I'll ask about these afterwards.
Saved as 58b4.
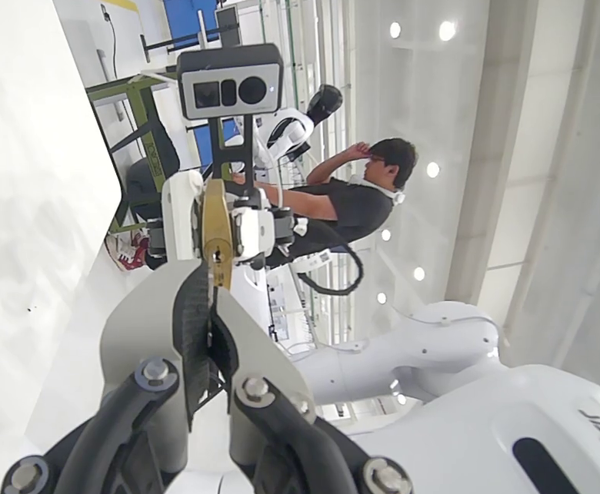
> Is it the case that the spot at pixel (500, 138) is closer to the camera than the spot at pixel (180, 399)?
no
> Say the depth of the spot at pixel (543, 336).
approximately 12.4 ft
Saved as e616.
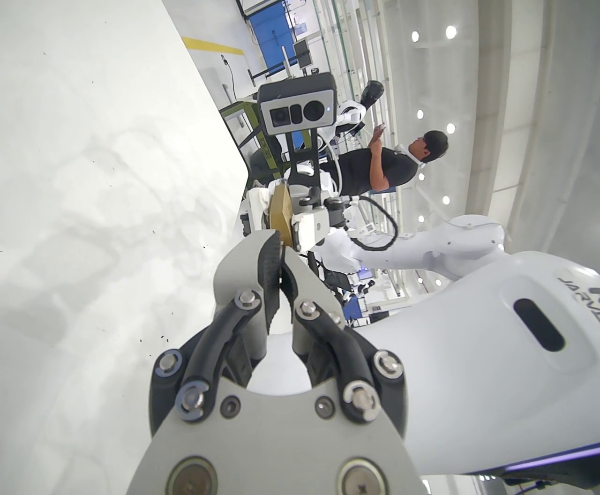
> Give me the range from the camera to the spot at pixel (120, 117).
approximately 0.8 ft
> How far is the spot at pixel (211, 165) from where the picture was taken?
approximately 1.5 ft
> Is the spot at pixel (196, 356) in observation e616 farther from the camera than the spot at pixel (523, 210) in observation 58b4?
no
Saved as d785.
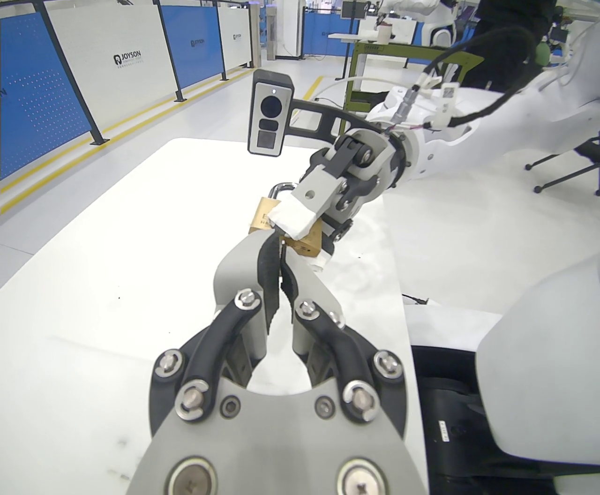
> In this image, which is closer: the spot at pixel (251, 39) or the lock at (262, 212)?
the lock at (262, 212)
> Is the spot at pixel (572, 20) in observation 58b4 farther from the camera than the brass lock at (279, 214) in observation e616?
yes
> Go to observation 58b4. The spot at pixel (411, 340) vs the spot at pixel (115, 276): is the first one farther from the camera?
no
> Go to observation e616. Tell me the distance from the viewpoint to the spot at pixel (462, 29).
approximately 9.6 ft
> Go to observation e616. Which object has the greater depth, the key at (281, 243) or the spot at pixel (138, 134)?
the spot at pixel (138, 134)
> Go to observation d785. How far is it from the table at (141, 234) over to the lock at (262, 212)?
approximately 1.1 ft
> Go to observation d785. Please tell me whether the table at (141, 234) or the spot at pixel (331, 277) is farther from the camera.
the table at (141, 234)
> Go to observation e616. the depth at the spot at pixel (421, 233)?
approximately 1.7 ft
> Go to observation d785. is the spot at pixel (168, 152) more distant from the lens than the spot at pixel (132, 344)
yes
